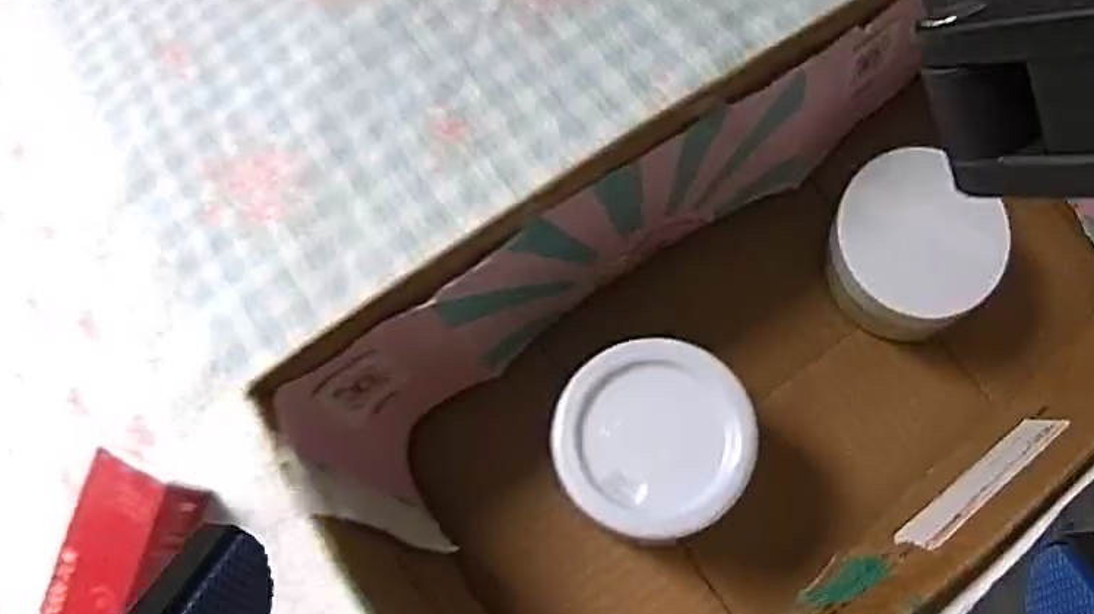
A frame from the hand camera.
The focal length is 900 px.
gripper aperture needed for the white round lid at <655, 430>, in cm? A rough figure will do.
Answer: About 7 cm, judging by the image.
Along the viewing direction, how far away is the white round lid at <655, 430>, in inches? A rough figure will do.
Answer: I'd say 12 in.
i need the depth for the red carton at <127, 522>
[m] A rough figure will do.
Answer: Depth: 0.31 m.
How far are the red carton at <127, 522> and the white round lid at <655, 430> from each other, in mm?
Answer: Best guess: 219 mm.
